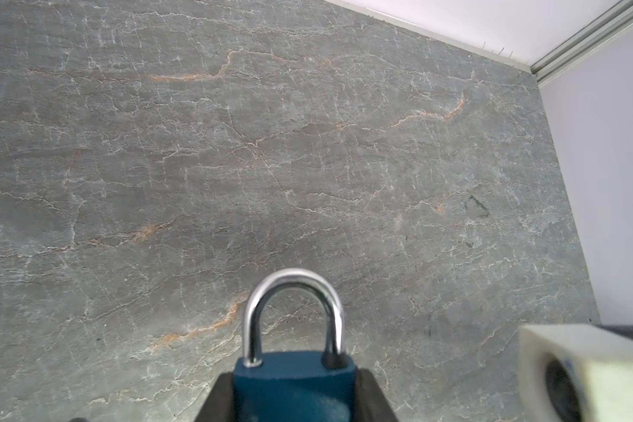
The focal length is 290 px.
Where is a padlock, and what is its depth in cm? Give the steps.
Location: (292, 388)
Edge pixels: (233, 377), (354, 377)
Size in pixels = 354 - 233 = 121 px
True size ~ 3.6 cm
Distance = focal length * true size / size in pixels = 290 * 3.6 / 121 = 8.6 cm
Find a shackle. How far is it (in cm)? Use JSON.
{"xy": [292, 277], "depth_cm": 8.8}
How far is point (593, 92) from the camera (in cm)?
52.9
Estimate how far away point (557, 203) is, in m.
0.508
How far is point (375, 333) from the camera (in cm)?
33.7
